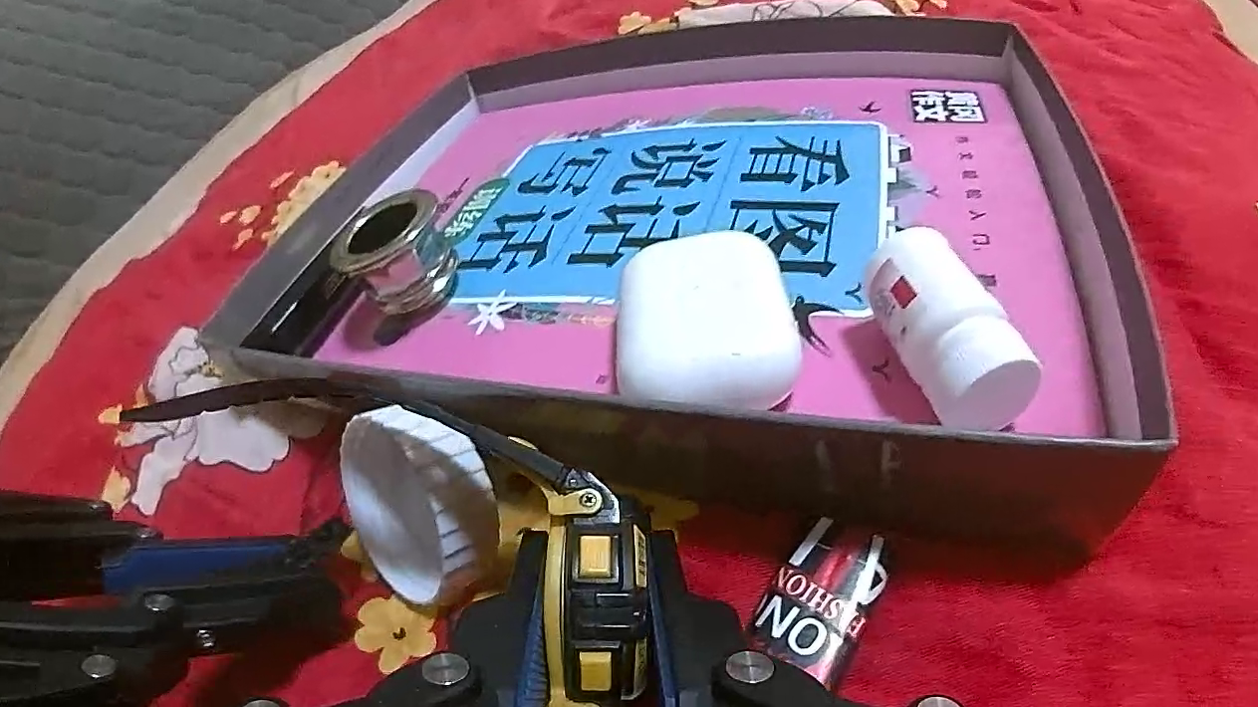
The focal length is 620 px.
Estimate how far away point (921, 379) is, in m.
0.119
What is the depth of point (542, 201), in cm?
24.3
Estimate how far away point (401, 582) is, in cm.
14.8
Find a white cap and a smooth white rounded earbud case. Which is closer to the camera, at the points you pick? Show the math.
White cap: at (981, 378), depth ≈ 10.3 cm
Smooth white rounded earbud case: at (704, 330), depth ≈ 13.8 cm
Comparison: 10.3 < 13.8
Closer to the camera: white cap
